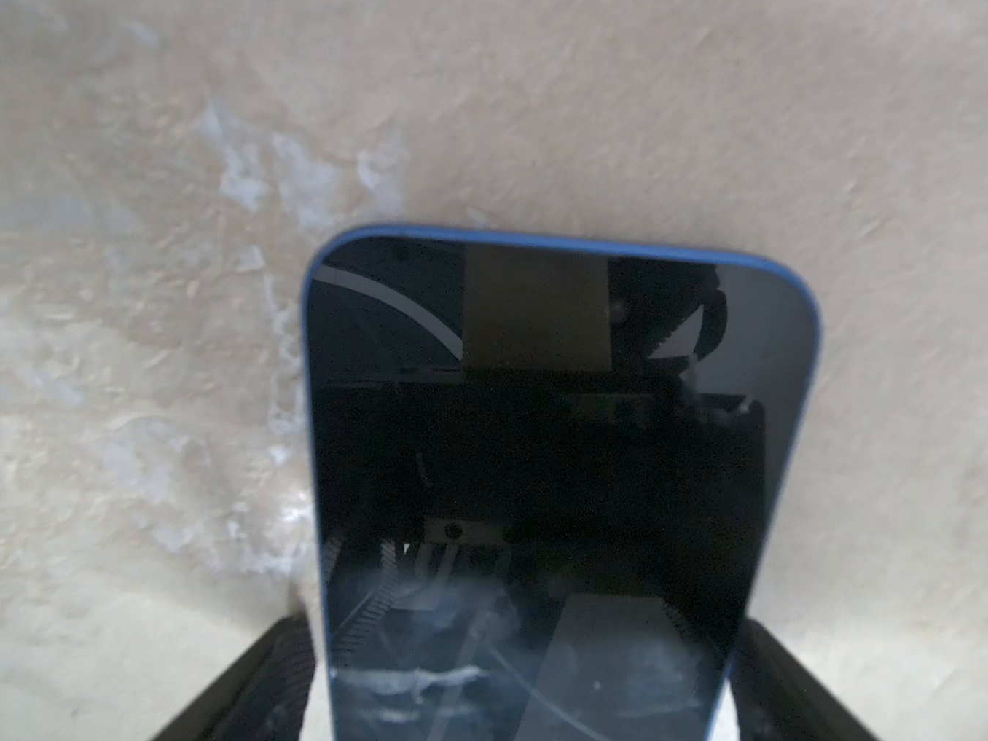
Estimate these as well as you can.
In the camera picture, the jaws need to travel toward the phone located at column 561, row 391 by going up.
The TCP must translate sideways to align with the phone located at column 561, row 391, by 0.2 inches to the right.
